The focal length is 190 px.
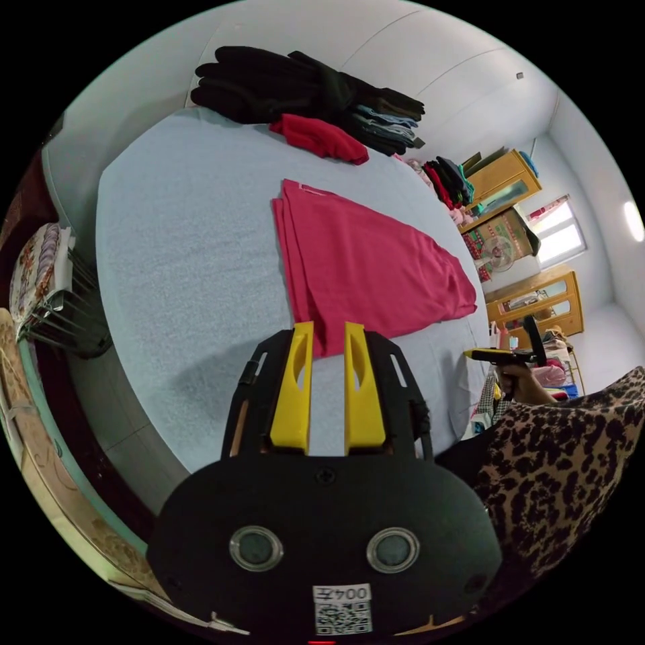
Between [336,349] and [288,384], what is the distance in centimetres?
13.0

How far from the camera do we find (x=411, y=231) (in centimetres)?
39.1

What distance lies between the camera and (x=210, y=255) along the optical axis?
16.6 cm

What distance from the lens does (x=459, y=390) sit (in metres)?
0.34

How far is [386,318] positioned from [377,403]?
20.9cm

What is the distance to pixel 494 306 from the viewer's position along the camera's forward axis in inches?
82.83

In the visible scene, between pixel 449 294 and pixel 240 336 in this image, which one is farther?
pixel 449 294

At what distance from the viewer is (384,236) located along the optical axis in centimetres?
32.7

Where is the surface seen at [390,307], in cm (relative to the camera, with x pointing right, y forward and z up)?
(9.8, 27.5, 3.1)

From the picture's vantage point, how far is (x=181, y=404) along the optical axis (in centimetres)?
12.6

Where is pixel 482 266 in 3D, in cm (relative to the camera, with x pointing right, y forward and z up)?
(199.0, 182.0, 77.3)

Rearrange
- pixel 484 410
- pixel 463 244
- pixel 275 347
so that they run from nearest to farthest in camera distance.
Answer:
pixel 275 347 → pixel 463 244 → pixel 484 410

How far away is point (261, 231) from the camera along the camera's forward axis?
0.662 feet

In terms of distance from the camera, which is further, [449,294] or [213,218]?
[449,294]

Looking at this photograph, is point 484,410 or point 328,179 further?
point 484,410

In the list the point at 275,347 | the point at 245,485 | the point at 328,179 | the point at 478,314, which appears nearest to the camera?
the point at 245,485

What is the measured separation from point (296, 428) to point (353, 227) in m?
0.31

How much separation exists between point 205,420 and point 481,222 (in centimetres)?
298.0

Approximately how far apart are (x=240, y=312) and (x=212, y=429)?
0.11 metres

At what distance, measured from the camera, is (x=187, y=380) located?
5.25 inches

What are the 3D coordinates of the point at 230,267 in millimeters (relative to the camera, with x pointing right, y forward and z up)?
(-96, 174, 62)

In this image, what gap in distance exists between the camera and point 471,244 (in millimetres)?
1901

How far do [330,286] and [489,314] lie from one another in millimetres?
3088
